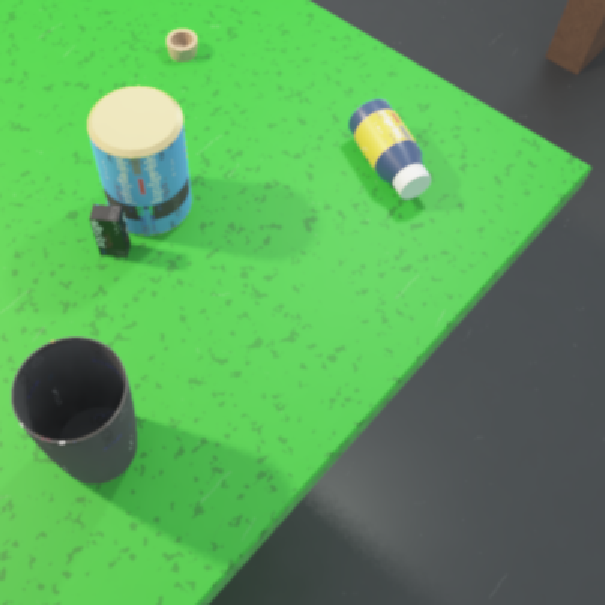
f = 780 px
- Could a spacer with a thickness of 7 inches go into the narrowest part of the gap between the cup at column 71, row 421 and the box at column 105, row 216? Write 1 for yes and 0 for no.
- 0
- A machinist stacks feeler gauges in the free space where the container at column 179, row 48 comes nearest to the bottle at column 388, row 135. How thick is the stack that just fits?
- Approx. 7 inches
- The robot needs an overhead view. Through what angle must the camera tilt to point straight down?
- Approx. 30 deg
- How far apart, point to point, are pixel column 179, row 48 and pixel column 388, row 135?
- Approx. 9 inches
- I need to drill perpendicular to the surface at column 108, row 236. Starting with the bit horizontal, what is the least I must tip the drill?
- Approx. 0 deg
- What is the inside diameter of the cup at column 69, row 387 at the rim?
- Approx. 3 inches
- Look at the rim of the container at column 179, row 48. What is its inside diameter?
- Approx. 1 inch
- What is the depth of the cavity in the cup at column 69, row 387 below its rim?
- Approx. 4 inches
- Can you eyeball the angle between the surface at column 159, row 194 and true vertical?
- Approx. 0 deg
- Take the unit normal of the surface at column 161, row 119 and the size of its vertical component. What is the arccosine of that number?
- Approx. 0 deg
